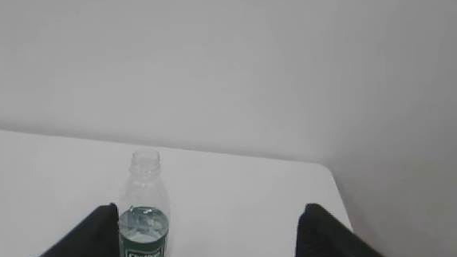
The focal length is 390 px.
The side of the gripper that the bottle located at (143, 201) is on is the left.
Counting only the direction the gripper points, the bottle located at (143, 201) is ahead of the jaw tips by 25.4 centimeters.
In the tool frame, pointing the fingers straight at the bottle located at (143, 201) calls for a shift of 6.3 centimeters left and 16.2 centimeters down.
